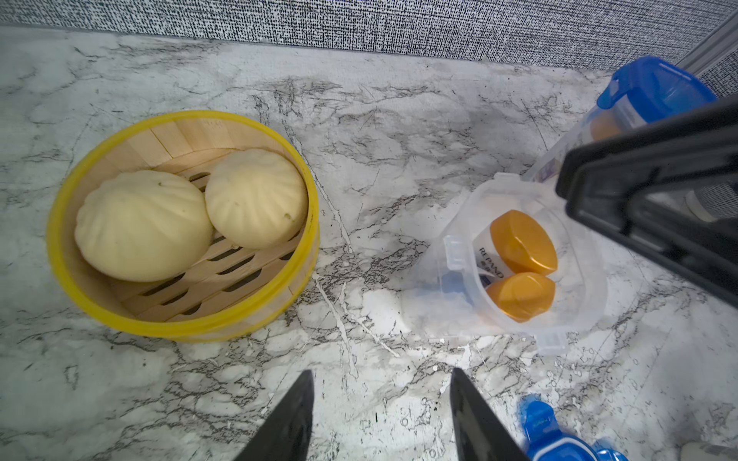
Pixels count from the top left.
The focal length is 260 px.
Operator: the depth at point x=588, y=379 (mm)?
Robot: 249
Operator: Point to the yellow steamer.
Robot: x=183, y=327
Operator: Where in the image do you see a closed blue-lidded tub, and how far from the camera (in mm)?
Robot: x=654, y=91, 190 mm
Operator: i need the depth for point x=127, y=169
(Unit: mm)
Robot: 189
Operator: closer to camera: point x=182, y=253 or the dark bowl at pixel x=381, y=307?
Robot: not in view
